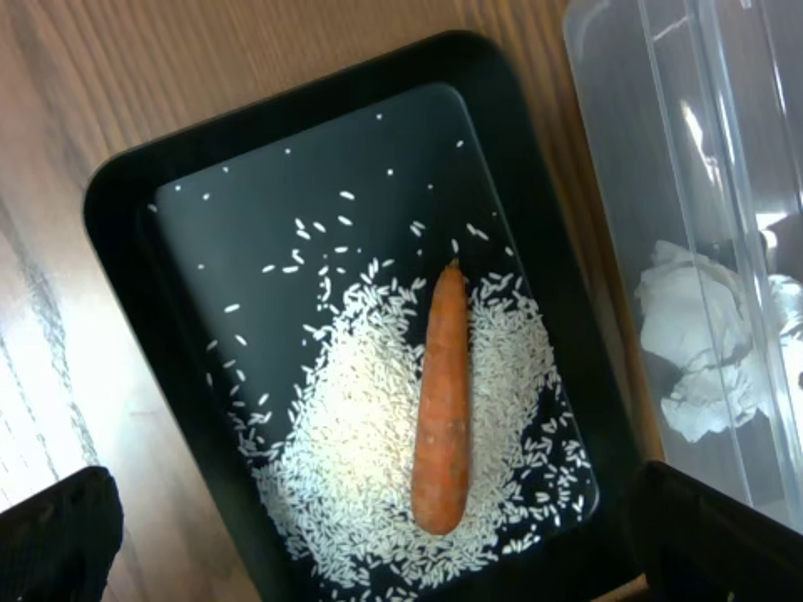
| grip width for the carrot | 0.8 inches. |
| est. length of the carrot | 5.1 inches. |
